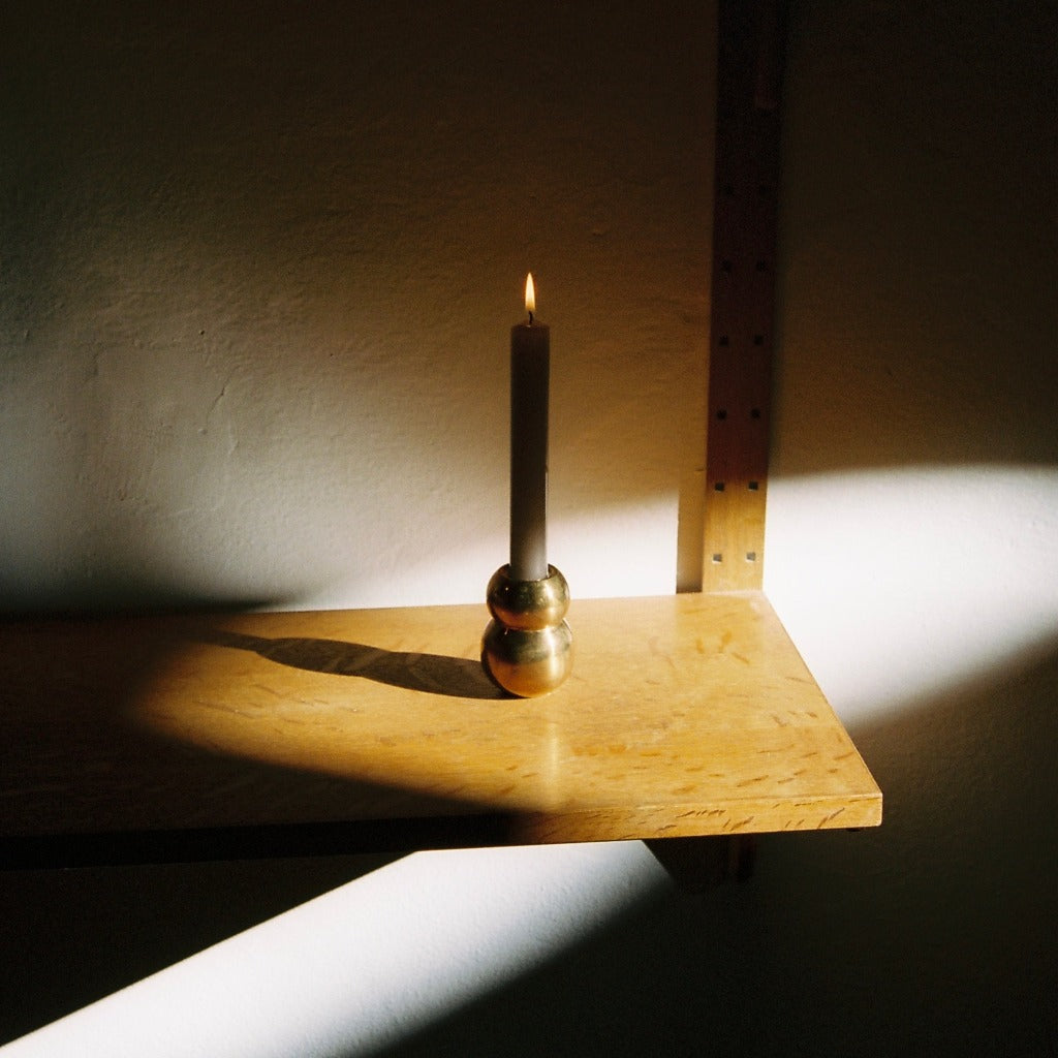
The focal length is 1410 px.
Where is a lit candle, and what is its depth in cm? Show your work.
Position in the image: (528, 442)
Opposite edges: (528, 580), (530, 273)
Size in the image = sqrt((530 - 528)^2 + (580 - 273)^2) = 307 px
Real size: about 17.4 cm
Distance = focal length * real size / size in the image = 1410 * 17.4 / 307 = 79.9 cm
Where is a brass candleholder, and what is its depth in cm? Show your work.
Position in the image: (527, 632)
Opposite edges: (527, 581), (528, 697)
Size in the image = sqrt((528 - 527)^2 + (697 - 581)^2) = 116 px
Real size: about 6.9 cm
Distance = focal length * real size / size in the image = 1410 * 6.9 / 116 = 83.9 cm
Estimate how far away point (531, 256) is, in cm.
93.3
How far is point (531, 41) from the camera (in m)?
0.898
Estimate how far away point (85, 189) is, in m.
0.901
